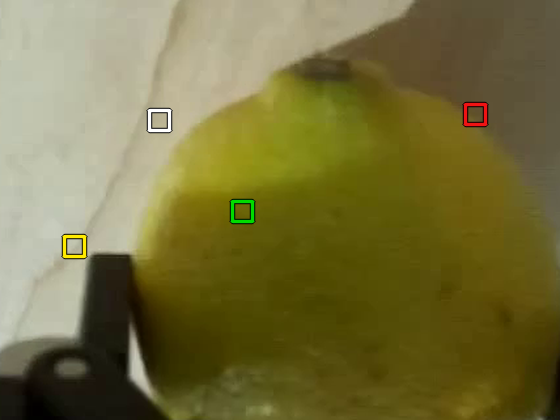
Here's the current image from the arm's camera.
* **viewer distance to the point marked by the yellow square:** 198 mm
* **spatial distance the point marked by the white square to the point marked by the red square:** 60 mm
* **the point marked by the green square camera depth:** 138 mm
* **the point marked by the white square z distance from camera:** 185 mm
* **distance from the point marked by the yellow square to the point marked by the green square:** 71 mm
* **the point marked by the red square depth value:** 186 mm
